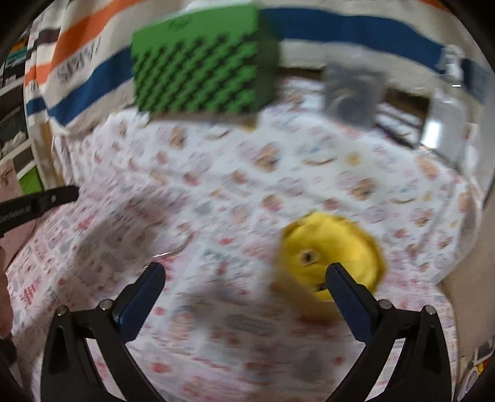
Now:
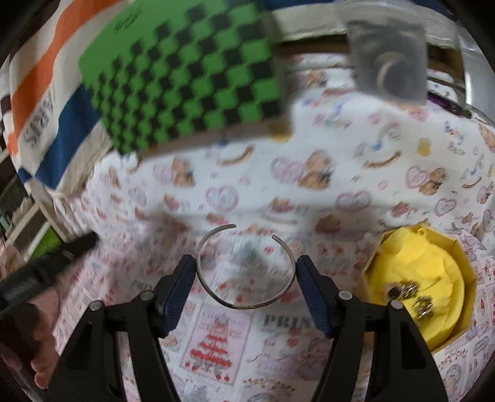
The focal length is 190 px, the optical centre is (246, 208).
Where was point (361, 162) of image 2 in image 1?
[301, 158]
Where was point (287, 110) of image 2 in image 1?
[257, 112]
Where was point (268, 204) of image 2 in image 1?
[230, 173]
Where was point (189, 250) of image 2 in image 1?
[163, 198]
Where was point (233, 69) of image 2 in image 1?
[232, 79]
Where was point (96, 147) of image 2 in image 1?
[116, 101]
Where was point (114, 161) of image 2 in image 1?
[129, 115]
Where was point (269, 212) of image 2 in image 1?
[230, 180]
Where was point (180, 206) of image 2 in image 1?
[168, 162]
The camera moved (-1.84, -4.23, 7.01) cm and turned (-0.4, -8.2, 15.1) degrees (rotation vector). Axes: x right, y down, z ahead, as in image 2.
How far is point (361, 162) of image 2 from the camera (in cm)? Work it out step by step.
In image 1: (301, 158)
Lens distortion: too large to triangulate
Estimated depth ~ 13.4 cm
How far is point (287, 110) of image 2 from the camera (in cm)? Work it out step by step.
In image 1: (257, 112)
Lens distortion: too large to triangulate
Estimated depth ~ 12.5 cm
